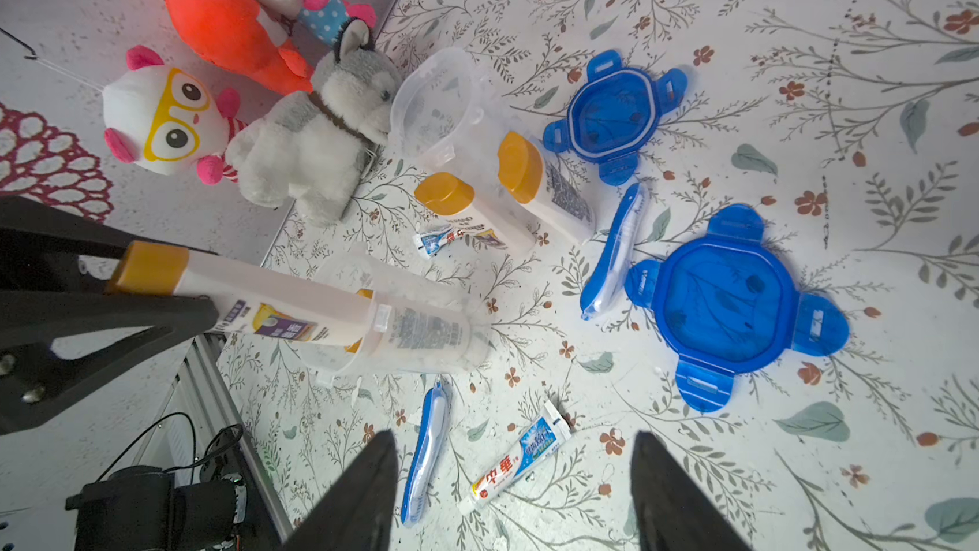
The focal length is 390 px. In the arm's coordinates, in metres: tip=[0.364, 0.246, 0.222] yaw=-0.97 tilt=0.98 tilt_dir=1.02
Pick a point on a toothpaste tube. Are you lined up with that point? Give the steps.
Toothpaste tube: pixel (539, 440)
Spot straight below the gripper: (678, 430)
Error right in the picture: about -0.101 m
Error up in the picture: about -0.010 m
Picture right, in the arm's axes = (cos(yaw), sin(yaw)) = (cos(-0.97), sin(-0.97)) = (0.565, -0.825)
Picture up, in the arm's axes = (-sin(yaw), cos(yaw)) = (0.825, 0.565)
Move = error right * picture right + error up * picture up = -0.101 * (0.565, -0.825) + (-0.010) * (0.825, 0.565) = (-0.065, 0.078) m
Target = tip + move = (0.364, 0.246) + (-0.065, 0.078) = (0.299, 0.324) m
Distance to move = sqrt((-0.065)^2 + 0.078^2) = 0.102 m
Lined up (within 0.02 m)? 0.102 >= 0.02, so no
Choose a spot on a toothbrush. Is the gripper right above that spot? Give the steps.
Toothbrush: pixel (435, 405)
Spot straight below the gripper: (678, 430)
Error right in the picture: about -0.202 m
Error up in the picture: about 0.013 m
Picture right, in the arm's axes = (cos(yaw), sin(yaw)) = (cos(-0.97), sin(-0.97)) = (0.565, -0.825)
Picture up, in the arm's axes = (-sin(yaw), cos(yaw)) = (0.825, 0.565)
Move = error right * picture right + error up * picture up = -0.202 * (0.565, -0.825) + 0.013 * (0.825, 0.565) = (-0.103, 0.174) m
Target = tip + move = (0.364, 0.246) + (-0.103, 0.174) = (0.261, 0.420) m
Distance to move = sqrt((-0.103)^2 + 0.174^2) = 0.202 m
Lined up (within 0.02 m)? 0.202 >= 0.02, so no
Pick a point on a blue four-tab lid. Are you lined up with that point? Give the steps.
Blue four-tab lid: pixel (732, 311)
Spot straight below the gripper: (678, 430)
Error right in the picture: about 0.046 m
Error up in the picture: about 0.068 m
Picture right, in the arm's axes = (cos(yaw), sin(yaw)) = (cos(-0.97), sin(-0.97)) = (0.565, -0.825)
Picture up, in the arm's axes = (-sin(yaw), cos(yaw)) = (0.825, 0.565)
Move = error right * picture right + error up * picture up = 0.046 * (0.565, -0.825) + 0.068 * (0.825, 0.565) = (0.082, 0.000) m
Target = tip + move = (0.364, 0.246) + (0.082, 0.000) = (0.446, 0.246) m
Distance to move = sqrt(0.082^2 + 0.000^2) = 0.082 m
Lined up (within 0.02 m)? 0.082 >= 0.02, so no
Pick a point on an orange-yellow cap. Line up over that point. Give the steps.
Orange-yellow cap: pixel (520, 159)
Spot straight below the gripper: (678, 430)
Error right in the picture: about -0.048 m
Error up in the picture: about 0.142 m
Picture right, in the arm's axes = (cos(yaw), sin(yaw)) = (cos(-0.97), sin(-0.97)) = (0.565, -0.825)
Picture up, in the arm's axes = (-sin(yaw), cos(yaw)) = (0.825, 0.565)
Move = error right * picture right + error up * picture up = -0.048 * (0.565, -0.825) + 0.142 * (0.825, 0.565) = (0.090, 0.120) m
Target = tip + move = (0.364, 0.246) + (0.090, 0.120) = (0.454, 0.366) m
Distance to move = sqrt(0.090^2 + 0.120^2) = 0.150 m
Already lined up (within 0.02 m)? 0.150 >= 0.02, so no
